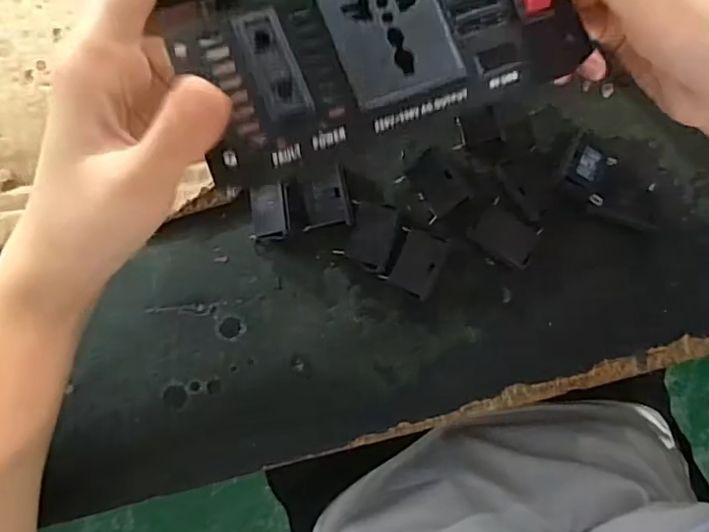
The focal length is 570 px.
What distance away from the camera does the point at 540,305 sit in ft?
0.974

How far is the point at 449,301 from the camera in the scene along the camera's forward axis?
0.997 feet

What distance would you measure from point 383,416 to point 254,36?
0.640 feet

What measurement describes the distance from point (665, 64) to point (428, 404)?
193 millimetres

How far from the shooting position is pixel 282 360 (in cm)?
30.7

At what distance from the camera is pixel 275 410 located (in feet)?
0.997

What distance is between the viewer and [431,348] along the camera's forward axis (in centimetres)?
30.3

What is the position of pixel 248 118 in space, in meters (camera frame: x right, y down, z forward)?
(-0.034, -0.048, 0.192)

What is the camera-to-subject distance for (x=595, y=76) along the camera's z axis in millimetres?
220

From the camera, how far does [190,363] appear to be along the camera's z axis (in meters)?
0.307

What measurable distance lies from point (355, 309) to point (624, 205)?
0.153 meters

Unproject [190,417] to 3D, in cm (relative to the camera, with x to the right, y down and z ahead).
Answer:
(-8.3, 7.8, 30.4)

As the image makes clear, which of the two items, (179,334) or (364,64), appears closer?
(364,64)

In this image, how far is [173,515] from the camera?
100.9 centimetres

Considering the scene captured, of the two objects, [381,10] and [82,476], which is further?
[82,476]

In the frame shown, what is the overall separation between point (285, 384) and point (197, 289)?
0.069m

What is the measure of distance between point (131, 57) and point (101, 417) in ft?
0.620

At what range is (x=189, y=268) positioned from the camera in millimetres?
313

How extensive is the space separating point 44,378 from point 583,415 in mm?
368

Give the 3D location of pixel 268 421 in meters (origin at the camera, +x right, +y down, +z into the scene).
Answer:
(-0.043, 0.080, 0.303)

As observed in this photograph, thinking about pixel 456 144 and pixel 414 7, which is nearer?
pixel 414 7
